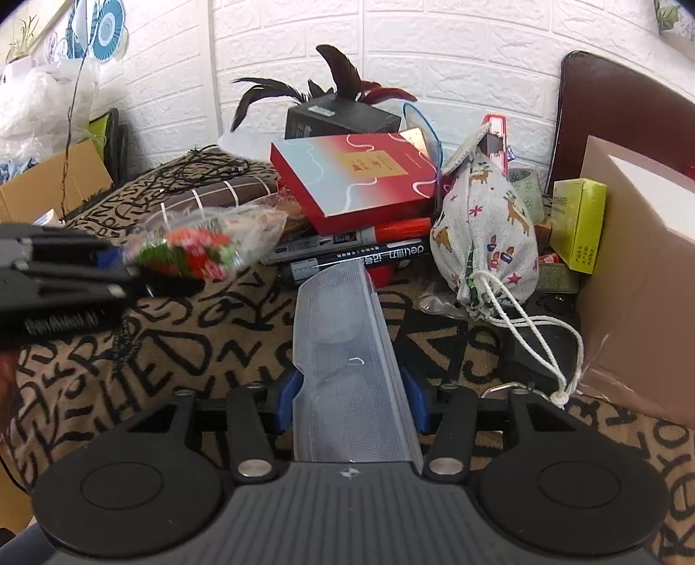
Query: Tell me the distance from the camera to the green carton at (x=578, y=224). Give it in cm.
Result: roughly 16.8 cm
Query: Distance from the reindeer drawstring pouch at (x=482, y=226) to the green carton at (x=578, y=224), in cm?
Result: roughly 7.8 cm
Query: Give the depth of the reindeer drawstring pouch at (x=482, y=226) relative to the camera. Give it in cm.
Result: roughly 15.8 cm
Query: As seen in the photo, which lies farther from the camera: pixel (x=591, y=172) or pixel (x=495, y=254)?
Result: pixel (x=591, y=172)
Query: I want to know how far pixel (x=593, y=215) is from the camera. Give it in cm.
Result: roughly 16.0 cm
